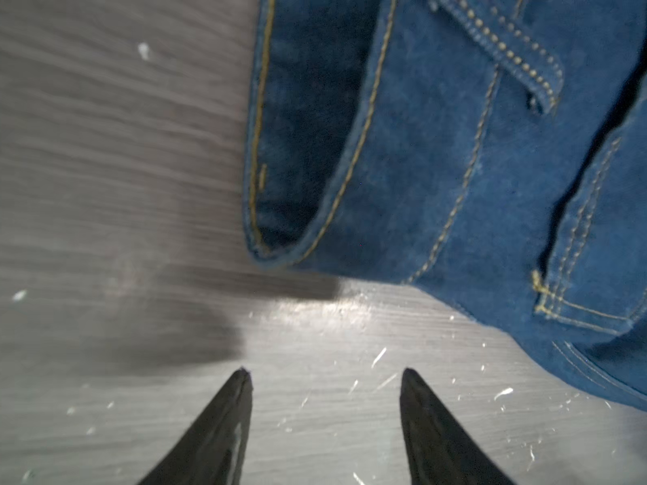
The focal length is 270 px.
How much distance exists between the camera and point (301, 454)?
13.4 centimetres

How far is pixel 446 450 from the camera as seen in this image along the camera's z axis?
6.4cm

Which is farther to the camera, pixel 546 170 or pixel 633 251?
pixel 633 251

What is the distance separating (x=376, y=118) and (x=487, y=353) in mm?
142

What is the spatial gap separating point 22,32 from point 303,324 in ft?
0.355

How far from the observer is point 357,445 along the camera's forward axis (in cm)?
14.6

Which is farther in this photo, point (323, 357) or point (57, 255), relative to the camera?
point (323, 357)

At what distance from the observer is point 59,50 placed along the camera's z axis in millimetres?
61

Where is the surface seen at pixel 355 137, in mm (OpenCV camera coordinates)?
(10, -30, 82)

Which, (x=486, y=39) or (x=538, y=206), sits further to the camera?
(x=538, y=206)

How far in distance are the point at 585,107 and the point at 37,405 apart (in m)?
0.214

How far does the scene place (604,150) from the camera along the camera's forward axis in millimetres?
113

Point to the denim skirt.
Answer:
(491, 188)

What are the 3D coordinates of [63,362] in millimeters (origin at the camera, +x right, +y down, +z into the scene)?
(-80, 35, 83)

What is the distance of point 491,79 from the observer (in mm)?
87

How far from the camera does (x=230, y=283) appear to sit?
0.093 meters

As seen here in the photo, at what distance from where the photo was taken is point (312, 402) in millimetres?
125

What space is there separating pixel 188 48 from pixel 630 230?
196 millimetres
